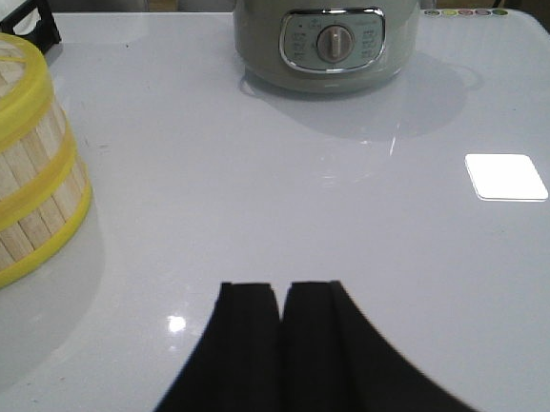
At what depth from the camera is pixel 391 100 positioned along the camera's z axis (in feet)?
1.955

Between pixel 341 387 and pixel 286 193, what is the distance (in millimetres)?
388

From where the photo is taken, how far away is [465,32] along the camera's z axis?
0.735 meters

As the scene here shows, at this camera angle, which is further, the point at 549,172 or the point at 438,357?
the point at 549,172

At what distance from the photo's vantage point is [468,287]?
1.261 feet

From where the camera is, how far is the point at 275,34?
542 millimetres

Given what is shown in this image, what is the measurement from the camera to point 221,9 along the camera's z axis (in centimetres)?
88.7

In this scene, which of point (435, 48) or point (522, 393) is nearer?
point (522, 393)

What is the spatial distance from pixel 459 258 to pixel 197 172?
0.889 feet

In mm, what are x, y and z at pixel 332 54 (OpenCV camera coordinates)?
(65, -172, 529)

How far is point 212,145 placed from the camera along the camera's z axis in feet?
1.762

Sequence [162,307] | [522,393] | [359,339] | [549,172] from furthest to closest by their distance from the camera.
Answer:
1. [549,172]
2. [162,307]
3. [522,393]
4. [359,339]

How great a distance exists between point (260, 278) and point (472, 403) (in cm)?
17.7

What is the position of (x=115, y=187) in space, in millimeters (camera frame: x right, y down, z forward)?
(-165, -19, 487)

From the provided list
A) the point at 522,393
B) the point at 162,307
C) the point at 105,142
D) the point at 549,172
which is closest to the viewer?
the point at 522,393

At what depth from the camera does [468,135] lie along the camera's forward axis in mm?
536

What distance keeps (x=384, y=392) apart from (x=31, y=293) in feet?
1.279

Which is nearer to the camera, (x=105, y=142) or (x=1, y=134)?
(x=1, y=134)

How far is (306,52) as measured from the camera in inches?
21.08

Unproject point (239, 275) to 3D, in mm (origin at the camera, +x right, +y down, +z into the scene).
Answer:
(-30, 59, 398)

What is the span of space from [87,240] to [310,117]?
11.48 inches

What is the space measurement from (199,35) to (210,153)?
1.050ft

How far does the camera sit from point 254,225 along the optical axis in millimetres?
438
